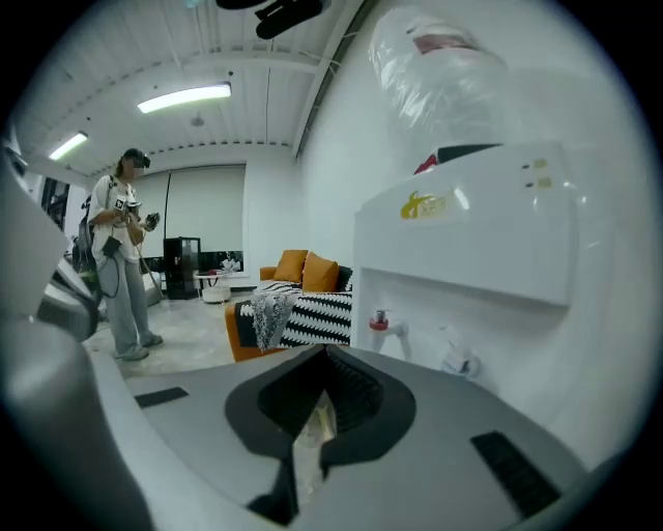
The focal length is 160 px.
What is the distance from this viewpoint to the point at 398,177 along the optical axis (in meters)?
0.564

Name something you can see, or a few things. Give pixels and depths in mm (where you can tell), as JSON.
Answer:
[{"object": "person", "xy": [122, 264]}, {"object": "red tap", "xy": [380, 320], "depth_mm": 188}]

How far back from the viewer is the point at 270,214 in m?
2.688

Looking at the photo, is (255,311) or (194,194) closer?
(255,311)

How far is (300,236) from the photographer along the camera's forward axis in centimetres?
283.4

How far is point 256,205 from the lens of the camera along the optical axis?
2609 millimetres

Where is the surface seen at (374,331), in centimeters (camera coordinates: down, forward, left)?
(8.3, 19.0, -5.8)

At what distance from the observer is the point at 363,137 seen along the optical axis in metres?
0.772

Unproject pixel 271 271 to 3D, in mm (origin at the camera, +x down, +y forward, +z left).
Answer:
(55, 2084, 798)

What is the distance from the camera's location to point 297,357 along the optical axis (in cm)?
8.9

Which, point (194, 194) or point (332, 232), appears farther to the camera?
point (194, 194)

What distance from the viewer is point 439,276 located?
11.9 centimetres

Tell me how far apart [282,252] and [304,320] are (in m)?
2.406

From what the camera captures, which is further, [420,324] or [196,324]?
[196,324]

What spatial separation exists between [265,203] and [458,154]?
9.999 ft

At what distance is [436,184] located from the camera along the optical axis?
11.4 centimetres

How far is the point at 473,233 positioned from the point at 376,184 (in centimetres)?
74.4

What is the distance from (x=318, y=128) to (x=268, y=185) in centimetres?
145.0
